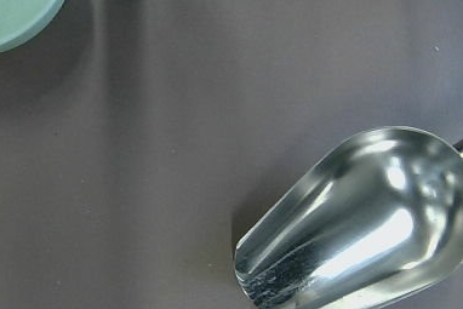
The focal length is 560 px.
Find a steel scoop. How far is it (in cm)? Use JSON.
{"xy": [381, 221], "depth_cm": 33.9}
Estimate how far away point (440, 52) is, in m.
0.366
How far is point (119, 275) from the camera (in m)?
0.364
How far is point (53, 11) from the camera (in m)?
0.333
